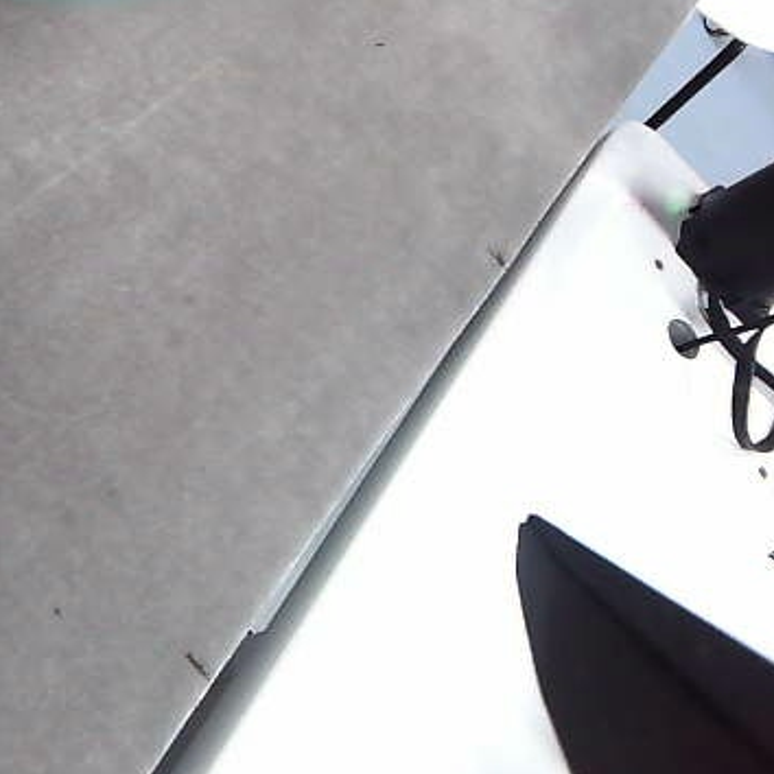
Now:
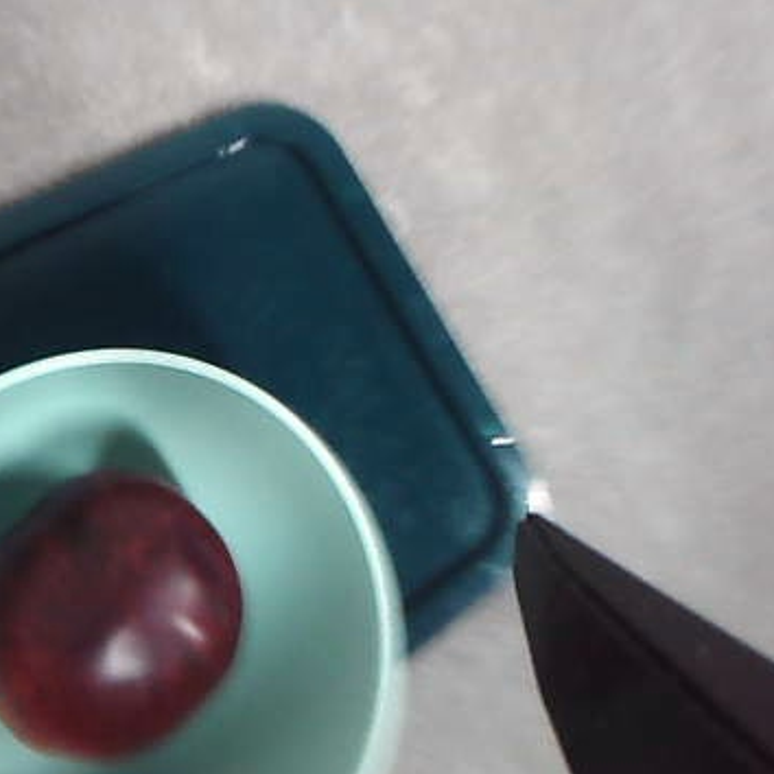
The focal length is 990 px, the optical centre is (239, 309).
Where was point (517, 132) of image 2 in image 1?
out of view
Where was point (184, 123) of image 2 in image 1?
out of view
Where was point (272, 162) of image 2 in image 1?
out of view
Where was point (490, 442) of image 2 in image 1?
out of view
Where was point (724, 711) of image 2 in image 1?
on the gripper
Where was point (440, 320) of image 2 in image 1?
out of view
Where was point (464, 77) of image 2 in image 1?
out of view
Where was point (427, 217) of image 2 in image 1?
out of view
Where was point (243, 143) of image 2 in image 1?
out of view
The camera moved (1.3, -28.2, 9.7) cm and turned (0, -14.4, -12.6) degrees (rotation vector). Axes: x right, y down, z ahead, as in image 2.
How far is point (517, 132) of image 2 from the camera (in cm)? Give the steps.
In image 1: out of view, so can't triangulate
Depth by eye ≈ 35.1 cm
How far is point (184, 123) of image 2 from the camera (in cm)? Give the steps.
In image 1: out of view, so can't triangulate
Depth by eye ≈ 30.6 cm
